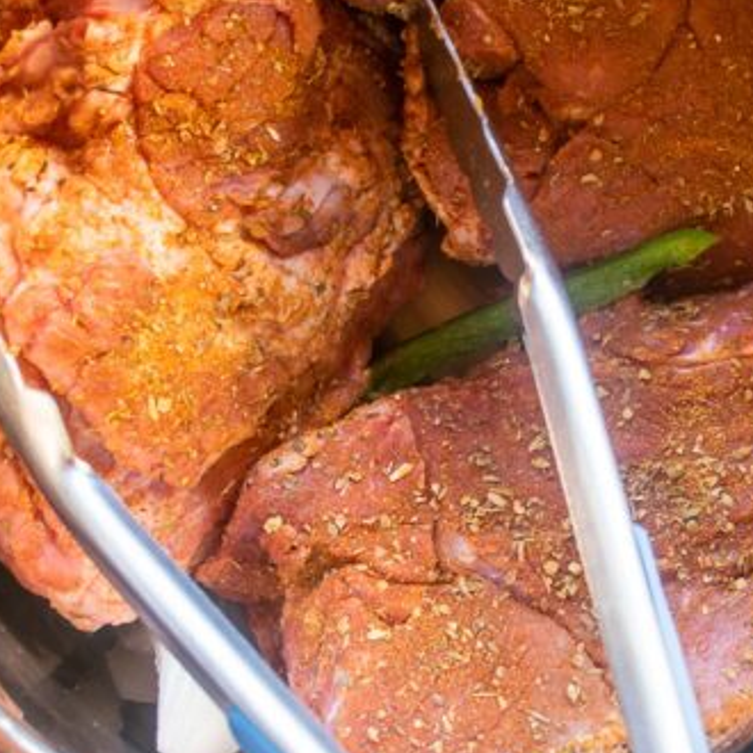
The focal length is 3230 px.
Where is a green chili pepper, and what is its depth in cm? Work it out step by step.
Pixel: (503, 316)
Endpoints: (368, 379), (715, 236)
Size in pixels = √((715 - 368)² + (379 - 236)²) = 375 px
Actual size ≈ 7.5 cm
Depth = focal length × actual size / size in pixels = 3230 × 7.5 / 375 = 64.6 cm
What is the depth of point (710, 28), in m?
0.620
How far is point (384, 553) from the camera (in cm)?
61.5
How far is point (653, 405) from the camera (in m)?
0.620
